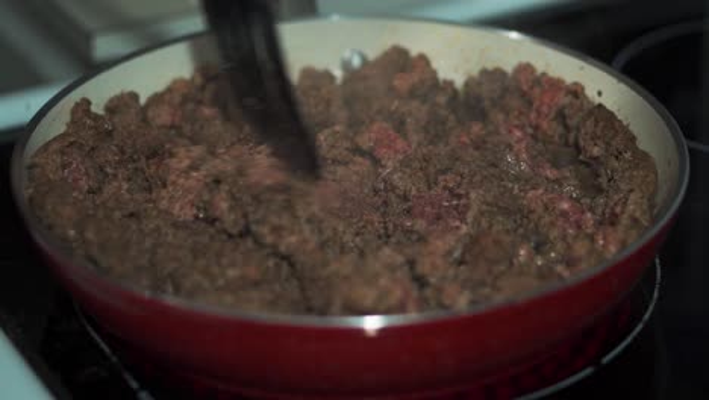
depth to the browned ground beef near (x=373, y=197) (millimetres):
612
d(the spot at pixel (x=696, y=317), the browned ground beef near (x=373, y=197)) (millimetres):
137
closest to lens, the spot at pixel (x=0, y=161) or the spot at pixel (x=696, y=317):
spot at pixel (x=696, y=317)
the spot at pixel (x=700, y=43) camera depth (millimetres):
804
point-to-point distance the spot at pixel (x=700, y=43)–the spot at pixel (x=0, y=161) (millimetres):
363
